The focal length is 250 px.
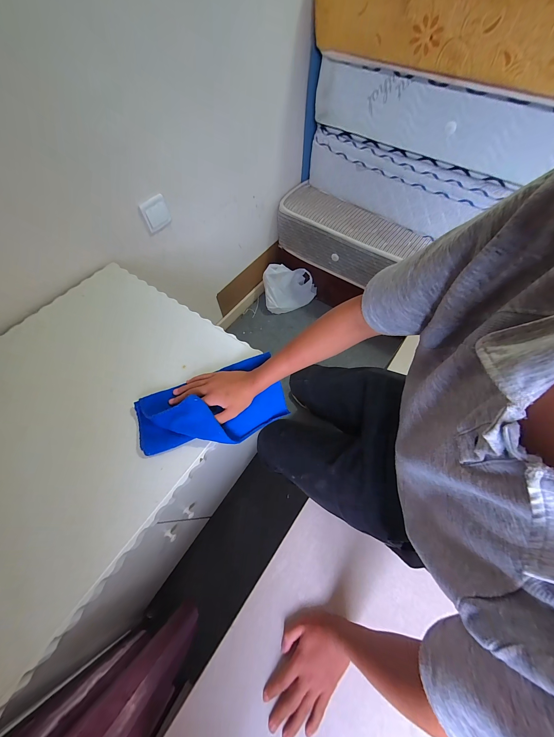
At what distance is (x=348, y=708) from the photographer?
0.417 meters

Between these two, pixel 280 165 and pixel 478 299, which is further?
pixel 280 165

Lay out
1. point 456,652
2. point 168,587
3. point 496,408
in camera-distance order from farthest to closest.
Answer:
point 168,587, point 456,652, point 496,408

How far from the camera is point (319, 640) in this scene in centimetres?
44.5

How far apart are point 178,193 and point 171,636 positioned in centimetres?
134.9

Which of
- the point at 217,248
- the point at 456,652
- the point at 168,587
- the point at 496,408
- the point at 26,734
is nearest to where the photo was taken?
the point at 496,408

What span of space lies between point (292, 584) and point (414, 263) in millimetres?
607

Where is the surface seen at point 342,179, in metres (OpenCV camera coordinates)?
(0.295, -0.852, 1.129)

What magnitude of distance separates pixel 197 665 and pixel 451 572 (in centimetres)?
97.1

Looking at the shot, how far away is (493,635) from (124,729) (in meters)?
0.603

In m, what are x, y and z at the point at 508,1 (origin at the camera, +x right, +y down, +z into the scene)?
(0.577, -0.917, 0.623)

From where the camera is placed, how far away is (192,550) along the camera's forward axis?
1.006 meters

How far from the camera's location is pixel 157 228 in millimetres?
774

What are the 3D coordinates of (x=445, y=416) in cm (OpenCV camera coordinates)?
(18.0, 5.0, 27.0)

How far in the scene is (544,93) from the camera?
0.640 metres

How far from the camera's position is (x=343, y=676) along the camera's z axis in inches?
16.98

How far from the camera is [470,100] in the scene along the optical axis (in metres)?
0.750

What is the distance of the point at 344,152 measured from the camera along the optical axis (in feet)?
3.478

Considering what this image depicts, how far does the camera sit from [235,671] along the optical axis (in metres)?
0.457

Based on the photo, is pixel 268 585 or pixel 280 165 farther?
pixel 280 165

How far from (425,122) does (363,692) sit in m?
1.492

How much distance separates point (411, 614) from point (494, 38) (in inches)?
54.59

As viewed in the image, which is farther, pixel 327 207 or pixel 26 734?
pixel 327 207
